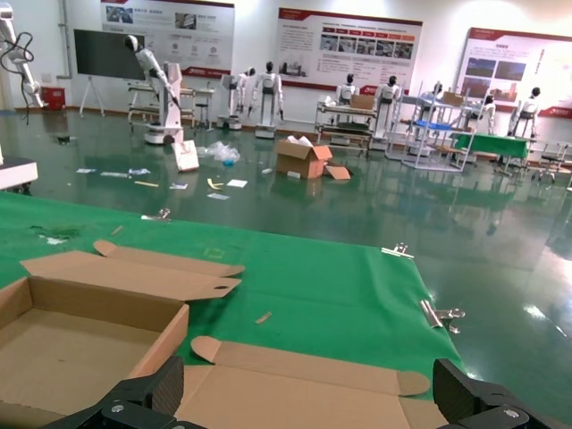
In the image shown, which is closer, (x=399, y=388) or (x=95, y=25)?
(x=399, y=388)

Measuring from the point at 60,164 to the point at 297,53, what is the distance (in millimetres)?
4260

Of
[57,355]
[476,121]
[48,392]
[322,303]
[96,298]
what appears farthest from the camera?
[476,121]

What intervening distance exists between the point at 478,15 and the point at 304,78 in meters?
3.01

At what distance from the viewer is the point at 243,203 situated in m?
3.34

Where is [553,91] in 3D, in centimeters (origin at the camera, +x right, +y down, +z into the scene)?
(440.0, -207.5, 573.0)

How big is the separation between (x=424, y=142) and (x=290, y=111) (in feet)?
8.05

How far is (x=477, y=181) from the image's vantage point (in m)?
5.09

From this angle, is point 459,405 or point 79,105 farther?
point 79,105

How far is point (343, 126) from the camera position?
6.19m

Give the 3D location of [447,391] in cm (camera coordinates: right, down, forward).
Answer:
(6.3, 6.9, 13.8)

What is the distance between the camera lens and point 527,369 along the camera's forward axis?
1.56 m

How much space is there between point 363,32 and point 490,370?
588.6 centimetres

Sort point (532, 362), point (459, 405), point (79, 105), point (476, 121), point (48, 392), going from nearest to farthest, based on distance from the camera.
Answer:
1. point (459, 405)
2. point (48, 392)
3. point (532, 362)
4. point (476, 121)
5. point (79, 105)

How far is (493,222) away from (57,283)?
3892 mm

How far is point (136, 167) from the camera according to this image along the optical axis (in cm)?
403.8

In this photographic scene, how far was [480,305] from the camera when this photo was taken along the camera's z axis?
2.07 metres

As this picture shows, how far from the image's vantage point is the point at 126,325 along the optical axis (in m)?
0.49

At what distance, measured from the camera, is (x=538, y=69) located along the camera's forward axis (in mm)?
5701

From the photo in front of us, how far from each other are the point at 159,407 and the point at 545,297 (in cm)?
275.1

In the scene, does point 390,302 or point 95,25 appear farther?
point 95,25

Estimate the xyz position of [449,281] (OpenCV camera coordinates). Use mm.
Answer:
(1070, 426, 2313)

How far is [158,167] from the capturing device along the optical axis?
413.6 centimetres
